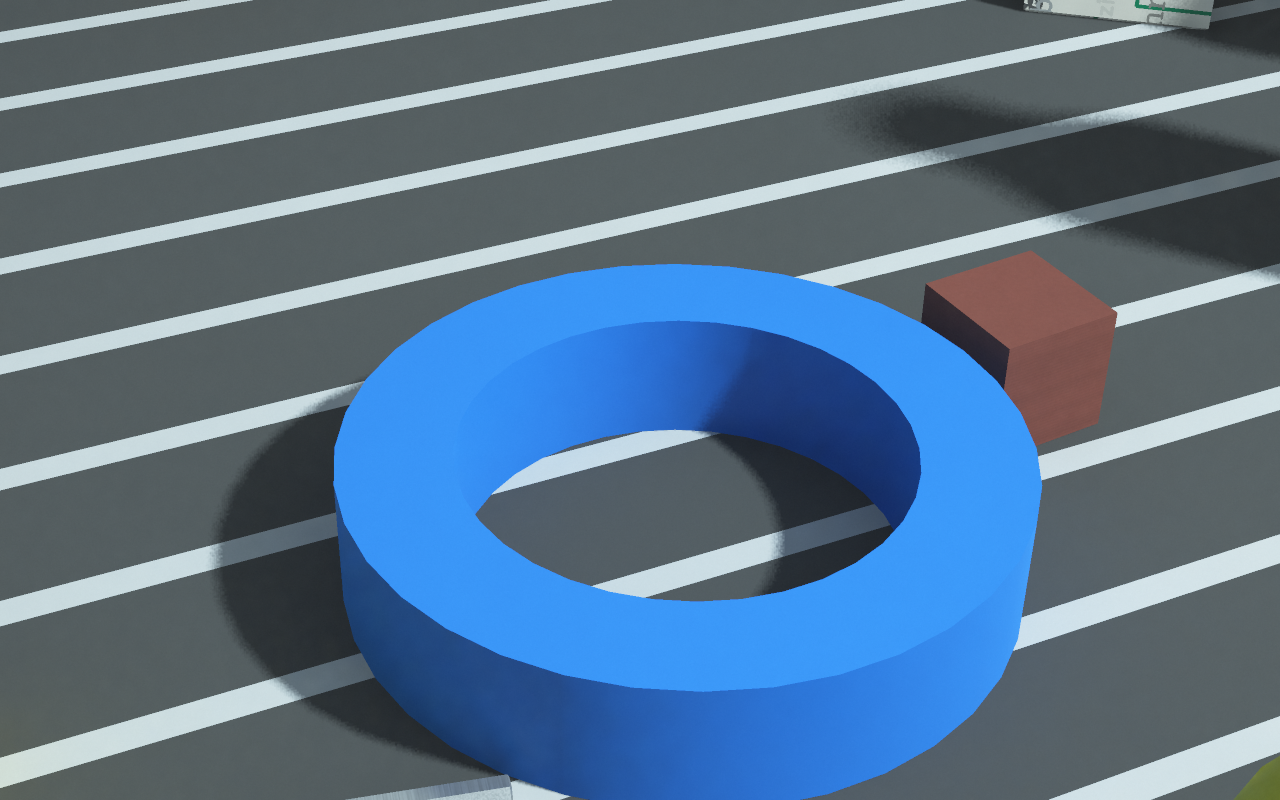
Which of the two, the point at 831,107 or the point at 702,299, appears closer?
the point at 702,299

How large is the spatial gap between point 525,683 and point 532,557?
56mm

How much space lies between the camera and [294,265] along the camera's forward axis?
0.43m

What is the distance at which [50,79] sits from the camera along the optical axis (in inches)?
19.43

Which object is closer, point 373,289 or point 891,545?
point 891,545

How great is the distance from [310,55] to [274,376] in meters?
0.14

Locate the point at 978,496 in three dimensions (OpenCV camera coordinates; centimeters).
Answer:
(5.4, 1.5, 32.8)

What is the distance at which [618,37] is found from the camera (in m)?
0.52

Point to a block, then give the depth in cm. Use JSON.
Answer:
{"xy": [1029, 338], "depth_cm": 36.5}

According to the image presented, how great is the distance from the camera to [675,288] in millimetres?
377

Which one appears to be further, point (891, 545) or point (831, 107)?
point (831, 107)

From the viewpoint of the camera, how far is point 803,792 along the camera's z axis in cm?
30.6

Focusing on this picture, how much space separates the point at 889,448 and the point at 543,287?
70 millimetres

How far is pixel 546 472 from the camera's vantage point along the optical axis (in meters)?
0.37

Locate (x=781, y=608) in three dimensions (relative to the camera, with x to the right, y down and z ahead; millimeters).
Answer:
(21, 31, 306)

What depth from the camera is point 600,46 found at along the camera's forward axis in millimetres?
513

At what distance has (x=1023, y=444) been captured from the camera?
1.115 ft

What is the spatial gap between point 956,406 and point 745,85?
0.17 metres
